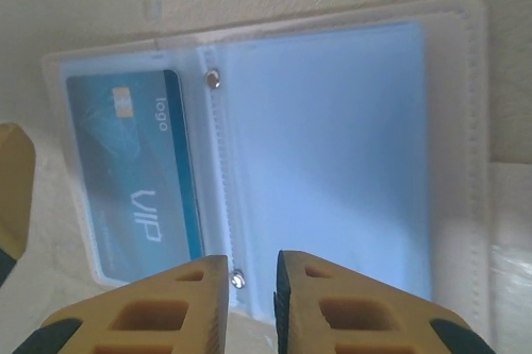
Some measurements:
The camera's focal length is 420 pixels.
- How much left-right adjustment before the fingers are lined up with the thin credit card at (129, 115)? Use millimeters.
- Left by 47 mm
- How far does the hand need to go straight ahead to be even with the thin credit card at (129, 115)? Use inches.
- 2.7 in
